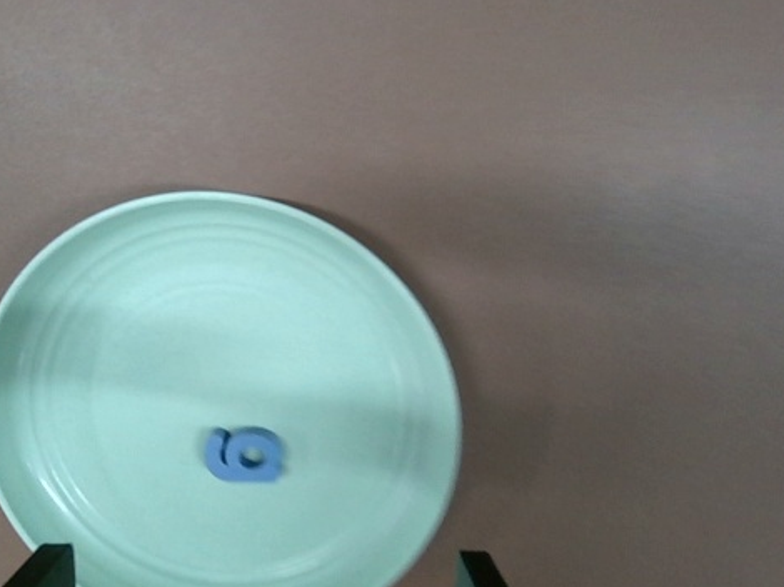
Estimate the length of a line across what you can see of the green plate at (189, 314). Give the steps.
Real span ≈ 19.8 cm
Opposite edges: (43, 251), (395, 580)
Apparent span = √((395 - 43)² + (580 - 251)²) = 482 px
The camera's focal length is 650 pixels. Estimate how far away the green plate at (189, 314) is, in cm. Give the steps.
Distance from the camera = focal length × real span / apparent span = 650 × 19.8 / 482 = 26.7 cm
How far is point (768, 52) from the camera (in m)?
0.240
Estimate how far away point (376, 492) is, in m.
0.289
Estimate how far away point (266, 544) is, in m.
0.300
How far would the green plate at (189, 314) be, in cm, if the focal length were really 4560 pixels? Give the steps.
Distance from the camera = focal length × real span / apparent span = 4560 × 19.8 / 482 = 187.3 cm
